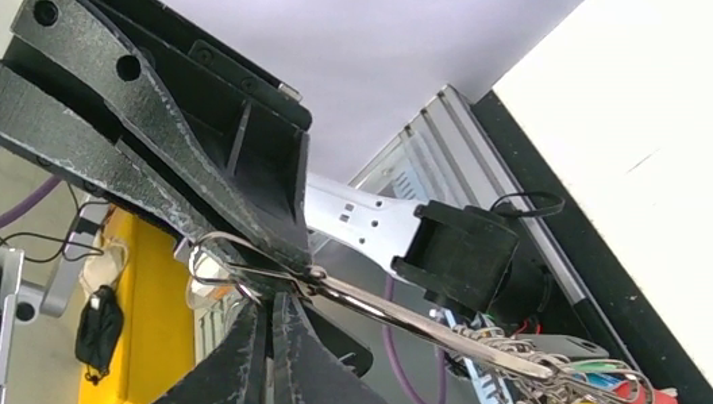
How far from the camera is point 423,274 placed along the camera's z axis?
1.542ft

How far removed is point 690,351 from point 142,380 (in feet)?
6.946

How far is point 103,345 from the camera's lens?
7.391 feet

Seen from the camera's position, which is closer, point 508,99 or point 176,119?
point 176,119

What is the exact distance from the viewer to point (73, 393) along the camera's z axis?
2344 millimetres

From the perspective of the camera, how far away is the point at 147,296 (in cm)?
243.3

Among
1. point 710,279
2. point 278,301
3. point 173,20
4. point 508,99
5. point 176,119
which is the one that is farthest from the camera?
point 508,99

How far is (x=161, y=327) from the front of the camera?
2.378m

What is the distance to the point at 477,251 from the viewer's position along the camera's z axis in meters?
0.465

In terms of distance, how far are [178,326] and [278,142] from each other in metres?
2.447

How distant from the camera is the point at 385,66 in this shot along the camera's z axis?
722 millimetres

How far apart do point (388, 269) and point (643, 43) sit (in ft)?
1.050

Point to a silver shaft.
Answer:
(428, 329)

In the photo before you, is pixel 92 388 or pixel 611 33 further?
pixel 92 388

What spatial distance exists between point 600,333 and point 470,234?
13.6 centimetres

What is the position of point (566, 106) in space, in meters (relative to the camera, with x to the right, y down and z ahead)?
(0.203, -0.093, 0.612)

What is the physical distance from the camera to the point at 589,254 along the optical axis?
53.2cm

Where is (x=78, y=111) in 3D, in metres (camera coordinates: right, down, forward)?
(-0.084, -0.028, 0.168)
